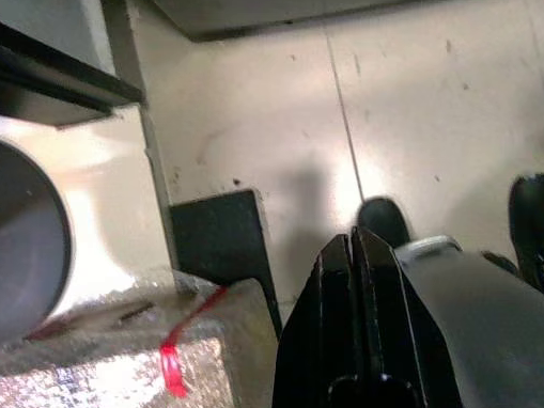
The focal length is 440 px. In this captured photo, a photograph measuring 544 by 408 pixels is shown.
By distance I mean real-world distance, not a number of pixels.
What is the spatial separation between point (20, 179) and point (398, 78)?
55.0cm

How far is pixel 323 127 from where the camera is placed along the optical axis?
0.65 m

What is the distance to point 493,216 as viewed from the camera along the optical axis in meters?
0.61

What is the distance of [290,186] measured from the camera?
0.66m

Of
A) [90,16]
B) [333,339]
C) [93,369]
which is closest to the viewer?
[333,339]

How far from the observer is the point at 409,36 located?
62.2 centimetres

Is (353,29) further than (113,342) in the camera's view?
Yes

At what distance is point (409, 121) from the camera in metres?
0.63

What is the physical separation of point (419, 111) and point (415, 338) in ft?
1.98

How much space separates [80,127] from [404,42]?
48.3cm

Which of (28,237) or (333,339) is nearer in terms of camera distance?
(333,339)

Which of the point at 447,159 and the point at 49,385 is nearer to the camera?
the point at 49,385

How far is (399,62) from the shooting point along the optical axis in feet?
2.05

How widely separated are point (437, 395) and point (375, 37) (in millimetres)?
640

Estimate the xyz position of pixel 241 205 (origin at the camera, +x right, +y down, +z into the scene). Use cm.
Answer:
(-4.6, 0.2, 65.9)

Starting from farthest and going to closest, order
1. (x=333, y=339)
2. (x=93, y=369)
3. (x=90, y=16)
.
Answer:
(x=90, y=16) > (x=93, y=369) > (x=333, y=339)

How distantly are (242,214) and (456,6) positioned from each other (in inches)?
17.31

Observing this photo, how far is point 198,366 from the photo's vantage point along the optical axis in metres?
0.38

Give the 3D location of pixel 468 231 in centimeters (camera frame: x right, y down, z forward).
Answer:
(28.7, 4.0, 62.0)

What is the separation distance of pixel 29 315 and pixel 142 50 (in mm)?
419

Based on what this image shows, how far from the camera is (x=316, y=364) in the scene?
7.2 centimetres

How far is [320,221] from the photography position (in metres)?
0.65

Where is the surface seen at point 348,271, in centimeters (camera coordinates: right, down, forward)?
(1.6, 1.4, 9.0)
